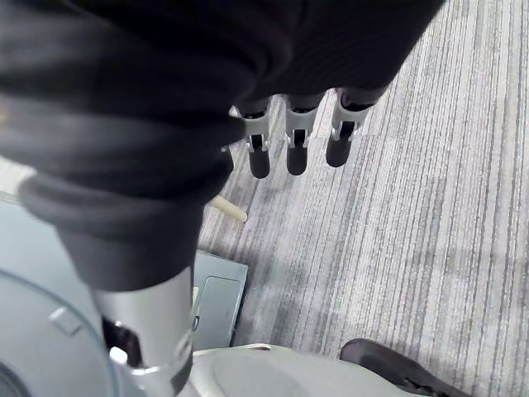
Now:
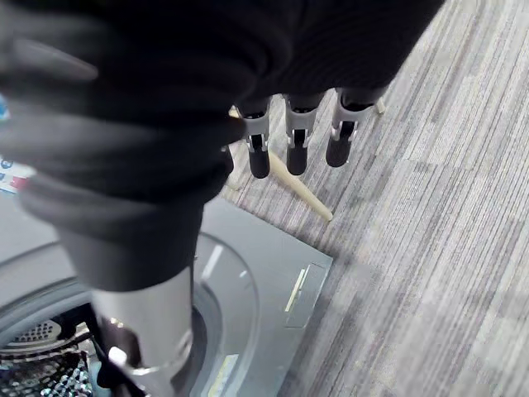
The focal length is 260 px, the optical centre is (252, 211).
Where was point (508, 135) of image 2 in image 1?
[411, 89]
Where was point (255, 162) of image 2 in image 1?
on the gripper
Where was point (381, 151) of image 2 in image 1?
hidden
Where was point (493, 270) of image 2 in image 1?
[424, 243]
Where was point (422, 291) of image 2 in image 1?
[351, 284]
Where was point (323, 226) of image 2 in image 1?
[239, 229]
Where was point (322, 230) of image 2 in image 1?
[238, 234]
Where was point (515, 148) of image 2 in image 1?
[420, 102]
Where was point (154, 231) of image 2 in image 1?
on the gripper
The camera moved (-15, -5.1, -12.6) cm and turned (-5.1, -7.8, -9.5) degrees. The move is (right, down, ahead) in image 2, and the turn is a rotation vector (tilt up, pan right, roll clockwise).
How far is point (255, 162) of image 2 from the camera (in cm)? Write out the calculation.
Same point in image 1: it moves with the camera, so can't triangulate
Estimated depth ≈ 17.9 cm
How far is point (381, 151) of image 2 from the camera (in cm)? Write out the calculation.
Same point in image 1: hidden, so can't triangulate
Estimated depth ≈ 71.4 cm
